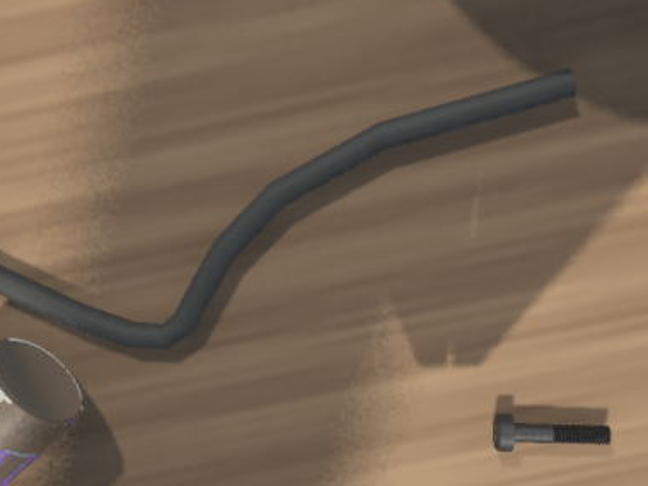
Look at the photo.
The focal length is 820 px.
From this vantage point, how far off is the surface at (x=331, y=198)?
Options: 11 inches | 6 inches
6 inches

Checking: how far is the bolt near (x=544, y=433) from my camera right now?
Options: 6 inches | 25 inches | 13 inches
6 inches

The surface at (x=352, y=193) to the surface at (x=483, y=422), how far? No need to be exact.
2 inches

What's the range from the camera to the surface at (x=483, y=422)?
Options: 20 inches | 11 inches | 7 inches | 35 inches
7 inches

